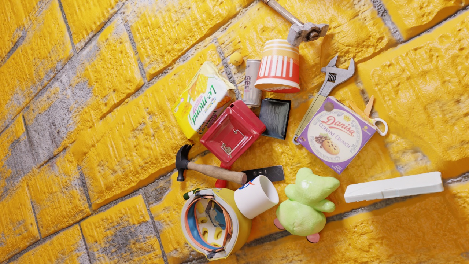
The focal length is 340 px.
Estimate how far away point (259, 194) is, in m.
0.912
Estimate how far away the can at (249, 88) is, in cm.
99.5
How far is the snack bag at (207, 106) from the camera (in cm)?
107.5
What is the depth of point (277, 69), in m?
0.861
